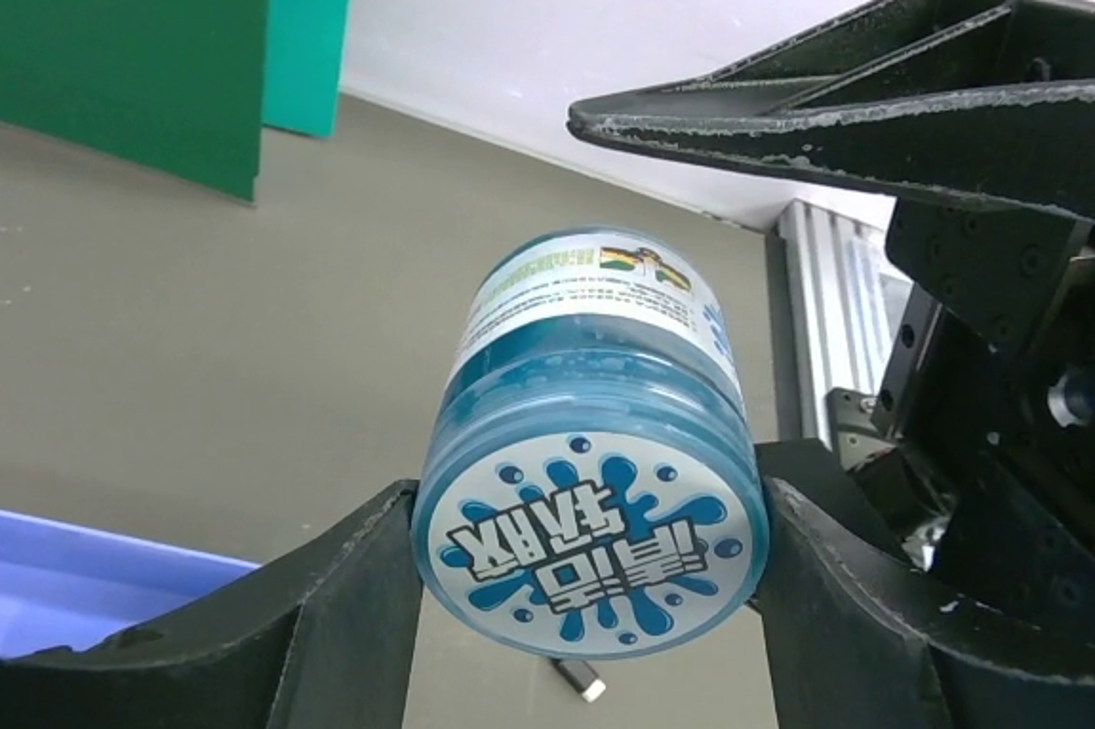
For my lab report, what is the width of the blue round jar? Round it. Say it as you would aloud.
six centimetres
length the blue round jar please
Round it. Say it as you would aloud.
nine centimetres
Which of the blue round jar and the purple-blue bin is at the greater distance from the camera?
the purple-blue bin
